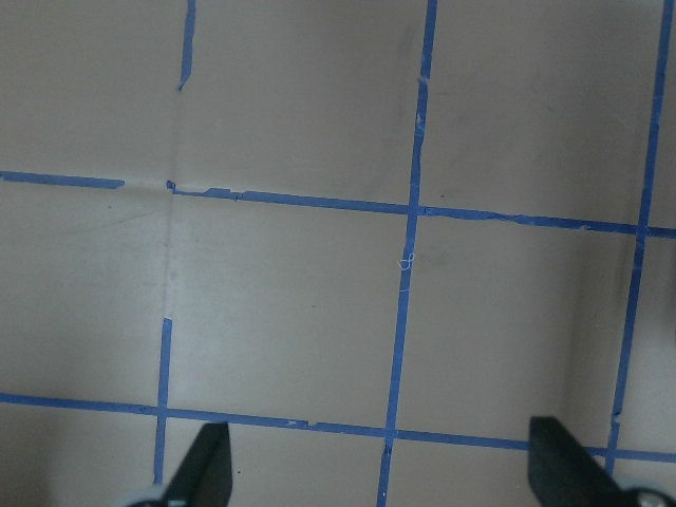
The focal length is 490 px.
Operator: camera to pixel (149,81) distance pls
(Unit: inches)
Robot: Approx. 20 in.
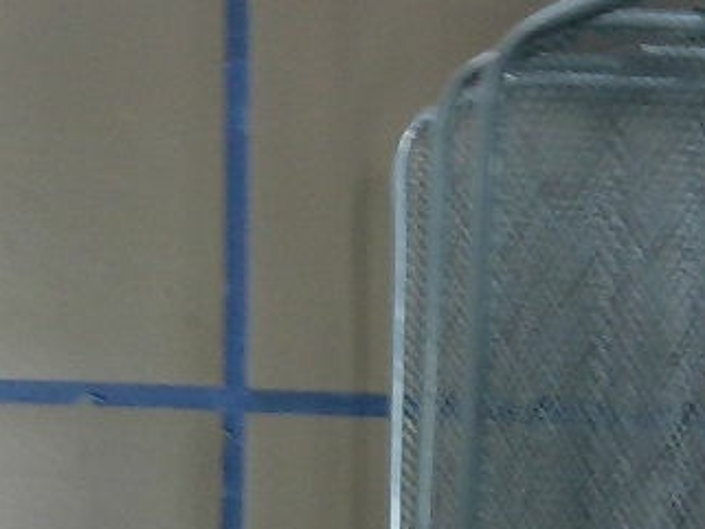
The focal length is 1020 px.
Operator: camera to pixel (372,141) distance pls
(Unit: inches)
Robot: Approx. 16 in.
